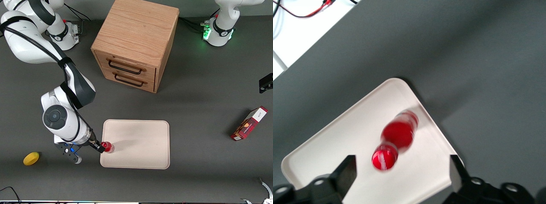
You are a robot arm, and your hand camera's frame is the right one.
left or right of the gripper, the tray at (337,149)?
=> left
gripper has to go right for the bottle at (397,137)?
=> no
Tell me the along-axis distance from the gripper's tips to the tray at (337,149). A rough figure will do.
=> 22 centimeters
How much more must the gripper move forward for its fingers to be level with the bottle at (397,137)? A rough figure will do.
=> 8 centimeters
